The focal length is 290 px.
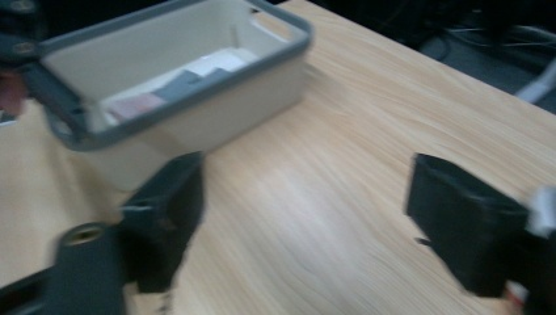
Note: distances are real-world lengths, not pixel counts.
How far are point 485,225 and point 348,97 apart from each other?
1.051 ft

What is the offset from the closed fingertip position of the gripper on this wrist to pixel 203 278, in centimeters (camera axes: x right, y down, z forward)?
(-6.8, 9.2, 11.7)

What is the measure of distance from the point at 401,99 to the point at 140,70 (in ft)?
1.14

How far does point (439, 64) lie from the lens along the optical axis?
40.3 cm

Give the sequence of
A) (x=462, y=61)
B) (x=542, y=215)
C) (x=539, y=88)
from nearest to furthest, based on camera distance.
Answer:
(x=542, y=215) → (x=539, y=88) → (x=462, y=61)

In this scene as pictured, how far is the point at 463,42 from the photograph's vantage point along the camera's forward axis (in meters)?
1.52

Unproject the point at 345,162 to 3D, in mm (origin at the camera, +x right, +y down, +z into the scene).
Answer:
(71, 5, 300)

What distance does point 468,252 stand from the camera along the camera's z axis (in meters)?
0.07

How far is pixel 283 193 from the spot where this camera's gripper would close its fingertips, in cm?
16.8

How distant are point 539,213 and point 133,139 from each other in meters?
0.34

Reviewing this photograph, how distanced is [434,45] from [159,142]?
1.68 meters

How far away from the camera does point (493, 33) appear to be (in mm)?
1481

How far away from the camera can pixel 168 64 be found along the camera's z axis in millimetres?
407

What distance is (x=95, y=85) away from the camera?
36.2 cm

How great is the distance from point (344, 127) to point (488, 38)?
5.513 feet

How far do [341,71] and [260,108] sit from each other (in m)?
0.15

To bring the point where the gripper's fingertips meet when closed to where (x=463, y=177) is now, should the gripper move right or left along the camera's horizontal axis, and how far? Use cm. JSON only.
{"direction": "right", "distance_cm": 4.1}

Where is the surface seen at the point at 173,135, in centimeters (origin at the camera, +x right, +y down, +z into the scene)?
(-9.6, -2.0, 26.2)

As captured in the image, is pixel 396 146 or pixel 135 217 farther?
pixel 396 146

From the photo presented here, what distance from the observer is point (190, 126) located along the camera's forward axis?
0.27 m

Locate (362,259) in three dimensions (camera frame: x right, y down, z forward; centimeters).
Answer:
(7.0, 8.4, 23.4)

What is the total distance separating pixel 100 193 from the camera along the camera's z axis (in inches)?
11.31

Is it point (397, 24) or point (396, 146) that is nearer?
point (396, 146)

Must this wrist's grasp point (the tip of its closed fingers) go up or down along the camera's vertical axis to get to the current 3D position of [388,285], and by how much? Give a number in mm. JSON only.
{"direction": "down", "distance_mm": 93}

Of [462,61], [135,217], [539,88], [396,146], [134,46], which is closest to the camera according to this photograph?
[135,217]

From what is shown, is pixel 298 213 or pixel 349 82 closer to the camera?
pixel 298 213

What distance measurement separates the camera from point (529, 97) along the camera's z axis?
118.1 cm
